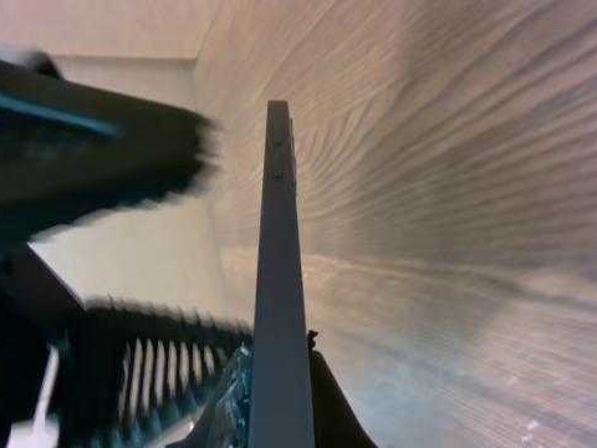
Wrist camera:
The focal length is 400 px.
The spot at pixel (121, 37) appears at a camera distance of 67.3 cm.
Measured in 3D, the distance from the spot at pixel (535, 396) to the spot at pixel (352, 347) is 18.6 cm.
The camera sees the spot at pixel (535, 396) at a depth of 21.1 cm.
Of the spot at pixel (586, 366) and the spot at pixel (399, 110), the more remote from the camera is the spot at pixel (399, 110).
